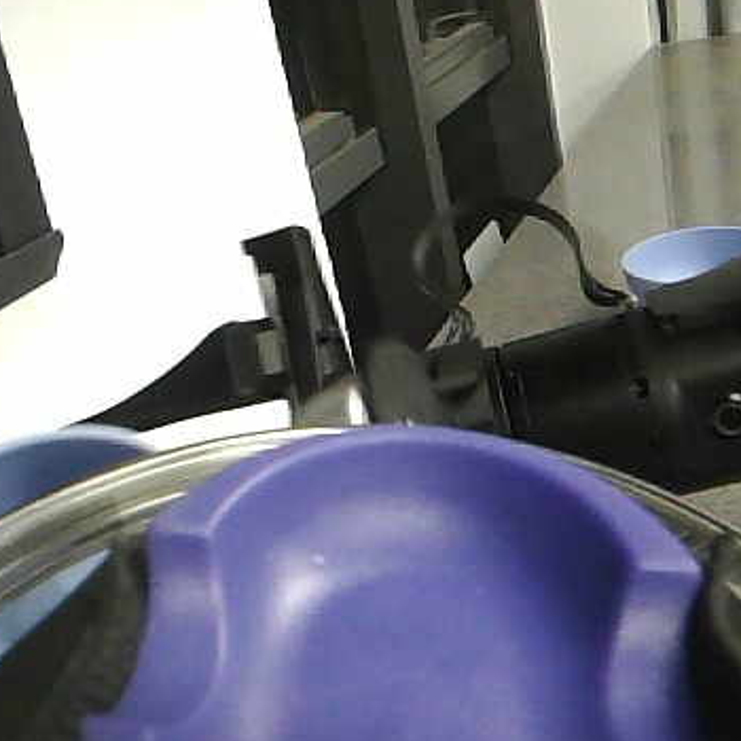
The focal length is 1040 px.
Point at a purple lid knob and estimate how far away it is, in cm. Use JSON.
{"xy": [416, 646], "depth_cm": 9.7}
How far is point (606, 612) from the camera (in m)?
0.096
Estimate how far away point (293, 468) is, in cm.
10.3
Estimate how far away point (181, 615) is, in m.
0.090
